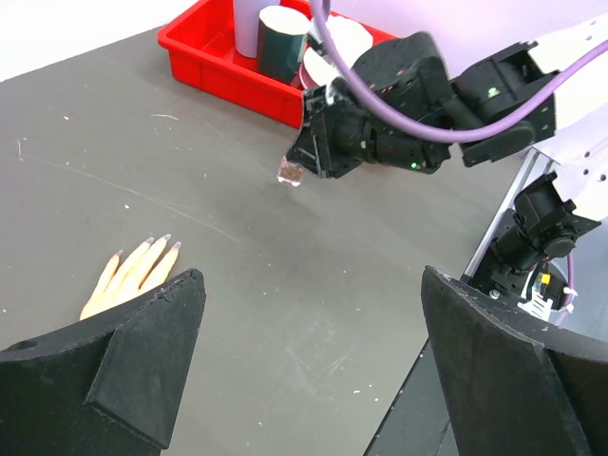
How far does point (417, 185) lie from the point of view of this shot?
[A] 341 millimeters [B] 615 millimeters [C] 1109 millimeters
B
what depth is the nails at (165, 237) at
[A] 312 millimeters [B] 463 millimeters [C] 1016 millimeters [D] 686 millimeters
B
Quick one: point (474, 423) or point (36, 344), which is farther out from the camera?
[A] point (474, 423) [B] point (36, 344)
A
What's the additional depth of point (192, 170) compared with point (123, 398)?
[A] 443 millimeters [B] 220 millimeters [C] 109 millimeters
A
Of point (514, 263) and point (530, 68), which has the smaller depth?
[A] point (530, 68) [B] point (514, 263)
A
